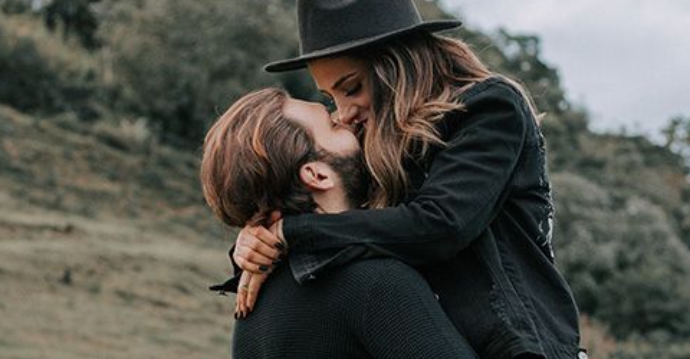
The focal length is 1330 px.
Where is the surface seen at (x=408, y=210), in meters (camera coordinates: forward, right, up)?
(2.18, 0.11, -0.05)

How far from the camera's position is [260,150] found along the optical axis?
215 centimetres

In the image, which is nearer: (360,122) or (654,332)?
(360,122)

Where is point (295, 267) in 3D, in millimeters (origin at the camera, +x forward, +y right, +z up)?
(2137, -80, -142)

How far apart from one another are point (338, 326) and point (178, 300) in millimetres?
16588

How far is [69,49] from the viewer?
3332 cm

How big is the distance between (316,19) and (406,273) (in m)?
0.69

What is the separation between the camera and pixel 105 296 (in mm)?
17561

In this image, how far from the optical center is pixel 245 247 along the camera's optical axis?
2239 mm

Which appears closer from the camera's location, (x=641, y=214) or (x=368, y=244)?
(x=368, y=244)

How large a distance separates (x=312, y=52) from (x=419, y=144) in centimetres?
34

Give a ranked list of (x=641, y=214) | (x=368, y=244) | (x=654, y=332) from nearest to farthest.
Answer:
(x=368, y=244), (x=654, y=332), (x=641, y=214)

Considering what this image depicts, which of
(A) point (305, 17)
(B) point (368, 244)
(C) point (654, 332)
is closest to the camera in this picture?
(B) point (368, 244)

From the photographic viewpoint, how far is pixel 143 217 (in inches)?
969

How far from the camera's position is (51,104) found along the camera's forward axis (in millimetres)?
30429

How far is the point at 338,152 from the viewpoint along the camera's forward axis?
2232mm

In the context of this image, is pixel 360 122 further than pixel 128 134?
No

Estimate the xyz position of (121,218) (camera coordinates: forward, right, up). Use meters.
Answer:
(23.92, -4.03, -0.71)

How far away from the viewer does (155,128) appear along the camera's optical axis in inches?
1141

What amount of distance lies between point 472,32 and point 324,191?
36.3 metres

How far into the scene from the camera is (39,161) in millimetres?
25932

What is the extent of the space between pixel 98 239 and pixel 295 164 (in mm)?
19010

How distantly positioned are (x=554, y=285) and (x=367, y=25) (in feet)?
1.97
